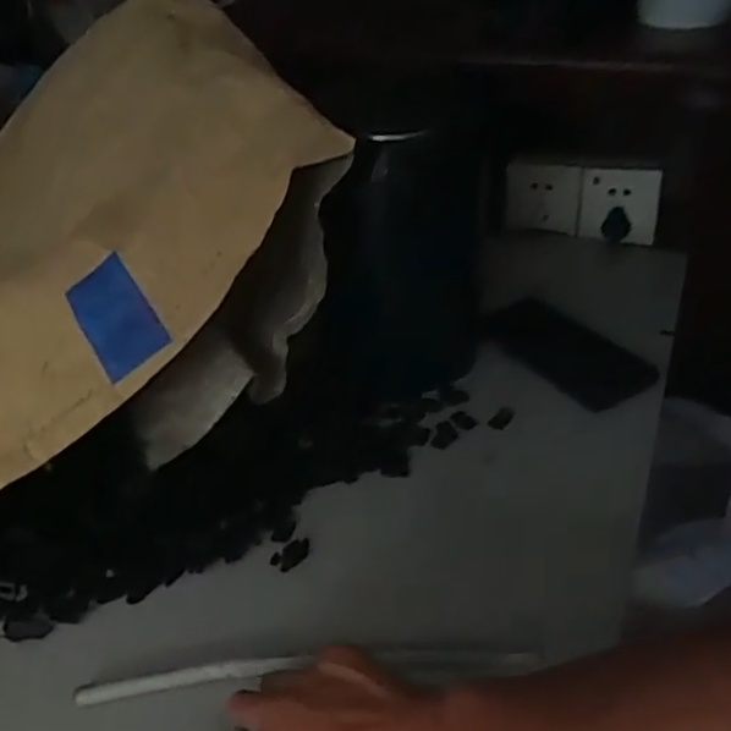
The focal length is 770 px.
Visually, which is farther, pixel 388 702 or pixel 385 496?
pixel 385 496

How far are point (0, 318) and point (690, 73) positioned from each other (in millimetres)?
699

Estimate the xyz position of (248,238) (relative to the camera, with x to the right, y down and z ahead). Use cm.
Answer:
(-7.9, -8.5, 51.9)

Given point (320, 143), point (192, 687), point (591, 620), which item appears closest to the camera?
point (192, 687)

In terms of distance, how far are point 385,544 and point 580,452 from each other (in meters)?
0.172

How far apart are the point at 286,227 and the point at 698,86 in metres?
0.517

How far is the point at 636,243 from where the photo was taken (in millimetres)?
882

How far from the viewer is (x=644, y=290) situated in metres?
0.868

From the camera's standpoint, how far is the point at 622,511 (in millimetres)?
583

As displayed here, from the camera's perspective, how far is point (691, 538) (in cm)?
73.5

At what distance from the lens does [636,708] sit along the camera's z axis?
347mm

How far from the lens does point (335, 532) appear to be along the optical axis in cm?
55.9

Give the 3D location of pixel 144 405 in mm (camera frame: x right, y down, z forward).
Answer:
(-176, 32, 615)

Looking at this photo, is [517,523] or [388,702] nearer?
[388,702]

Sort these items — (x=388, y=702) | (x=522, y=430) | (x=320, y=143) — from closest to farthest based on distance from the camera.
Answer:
(x=388, y=702), (x=320, y=143), (x=522, y=430)

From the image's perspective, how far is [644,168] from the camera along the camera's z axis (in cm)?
86.6

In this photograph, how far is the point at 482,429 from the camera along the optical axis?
0.635 meters

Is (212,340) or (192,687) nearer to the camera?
(192,687)

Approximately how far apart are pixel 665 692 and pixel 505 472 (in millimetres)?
253

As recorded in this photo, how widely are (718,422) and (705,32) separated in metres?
0.388

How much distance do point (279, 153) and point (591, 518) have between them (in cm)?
35.3

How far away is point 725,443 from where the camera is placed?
2.506 feet

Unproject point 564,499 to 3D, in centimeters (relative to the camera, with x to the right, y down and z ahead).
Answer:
(15.0, 10.1, 58.2)
